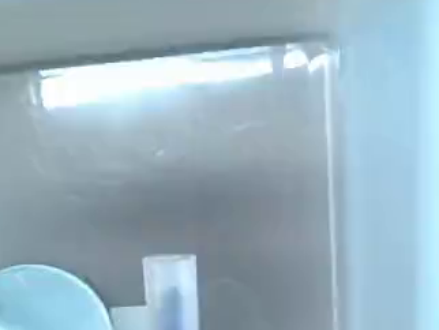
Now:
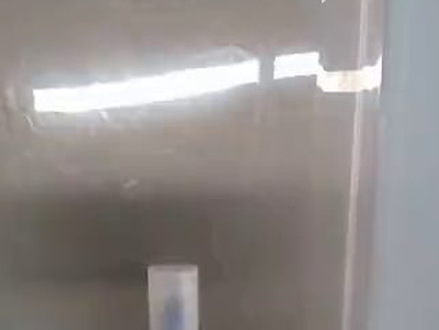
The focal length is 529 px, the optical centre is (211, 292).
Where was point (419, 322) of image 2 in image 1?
[381, 273]
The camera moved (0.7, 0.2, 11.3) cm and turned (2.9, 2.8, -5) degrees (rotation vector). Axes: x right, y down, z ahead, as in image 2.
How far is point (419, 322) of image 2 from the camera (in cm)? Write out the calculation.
Same point in image 1: (381, 273)
Lens distortion: small
Corrected for the turn = (381, 273) rotated by (-2.9, -2.8, 5) degrees = (353, 313)
Shift in x = 353 - 419 = -66 px
Pixels from centre = 353 - 211 = 142 px
Depth = (focal length · move right - pixels from centre · move ahead) / shift = (529 · 0.7 - 142 · 11.3) / (-66) = (370.3 - 1604.6) / (-66) = -1234.3 / (-66) = 18.7 cm
